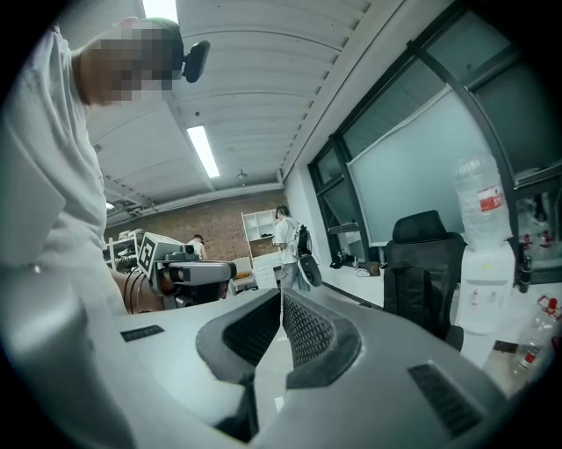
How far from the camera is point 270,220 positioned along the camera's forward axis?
326.6cm

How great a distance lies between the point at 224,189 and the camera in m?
3.00

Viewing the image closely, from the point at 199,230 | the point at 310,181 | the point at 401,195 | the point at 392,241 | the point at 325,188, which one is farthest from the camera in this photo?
the point at 199,230

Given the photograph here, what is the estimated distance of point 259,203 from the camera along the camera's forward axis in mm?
3502

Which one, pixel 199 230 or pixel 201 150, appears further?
pixel 199 230

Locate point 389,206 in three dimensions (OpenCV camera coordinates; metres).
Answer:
(1.291, -0.199, 1.323)

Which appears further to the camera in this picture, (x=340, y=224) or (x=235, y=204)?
(x=235, y=204)

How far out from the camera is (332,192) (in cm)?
235.5

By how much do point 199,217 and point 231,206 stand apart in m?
0.87

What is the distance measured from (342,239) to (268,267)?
1.61 meters

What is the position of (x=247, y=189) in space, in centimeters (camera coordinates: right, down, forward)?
(-82.5, -81.5, 313.7)

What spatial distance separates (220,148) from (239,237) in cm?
207.4

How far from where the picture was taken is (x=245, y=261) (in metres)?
3.10

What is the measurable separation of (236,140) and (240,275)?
275.2 centimetres

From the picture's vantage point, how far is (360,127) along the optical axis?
1.46m

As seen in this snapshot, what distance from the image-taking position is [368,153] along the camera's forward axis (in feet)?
4.67

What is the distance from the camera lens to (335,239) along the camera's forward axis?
2564 millimetres

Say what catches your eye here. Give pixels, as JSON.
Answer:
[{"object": "dark bag", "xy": [421, 290]}]
